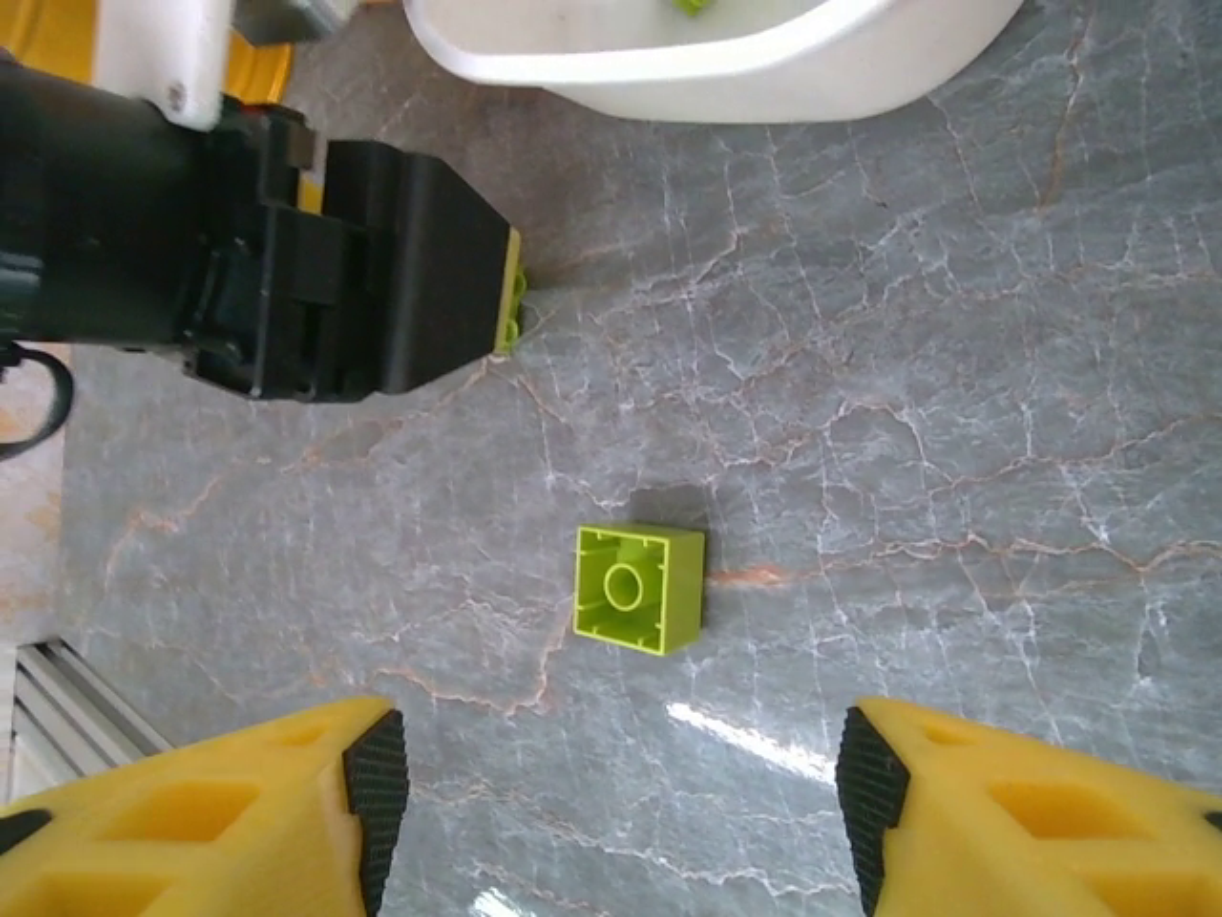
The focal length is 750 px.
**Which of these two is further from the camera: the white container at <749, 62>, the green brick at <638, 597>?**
That's the green brick.

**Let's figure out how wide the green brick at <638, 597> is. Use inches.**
Somewhere near 1.4 inches.

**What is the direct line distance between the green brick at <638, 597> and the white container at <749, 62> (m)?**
I'd say 0.136 meters.

